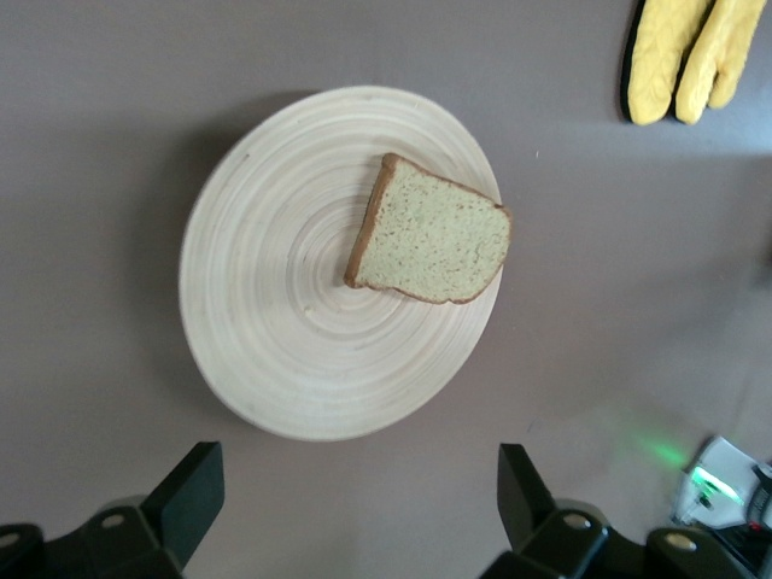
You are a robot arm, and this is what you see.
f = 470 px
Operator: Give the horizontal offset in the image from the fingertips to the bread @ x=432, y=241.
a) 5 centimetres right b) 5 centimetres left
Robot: a) 5 centimetres right
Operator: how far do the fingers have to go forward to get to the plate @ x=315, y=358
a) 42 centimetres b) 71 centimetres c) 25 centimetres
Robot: c) 25 centimetres
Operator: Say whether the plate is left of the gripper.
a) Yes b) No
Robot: a) Yes
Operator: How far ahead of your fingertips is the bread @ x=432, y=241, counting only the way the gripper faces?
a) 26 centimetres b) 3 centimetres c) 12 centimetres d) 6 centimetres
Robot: a) 26 centimetres
